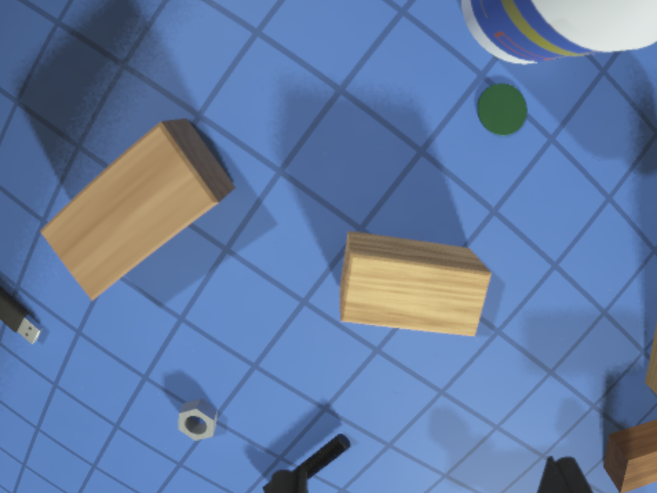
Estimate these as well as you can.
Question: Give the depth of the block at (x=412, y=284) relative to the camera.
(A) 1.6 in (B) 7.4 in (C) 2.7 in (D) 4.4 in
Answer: (B) 7.4 in

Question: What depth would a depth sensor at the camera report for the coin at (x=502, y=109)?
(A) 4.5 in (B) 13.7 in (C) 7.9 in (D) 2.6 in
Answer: (C) 7.9 in

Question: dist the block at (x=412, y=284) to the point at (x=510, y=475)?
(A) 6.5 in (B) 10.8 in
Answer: (A) 6.5 in

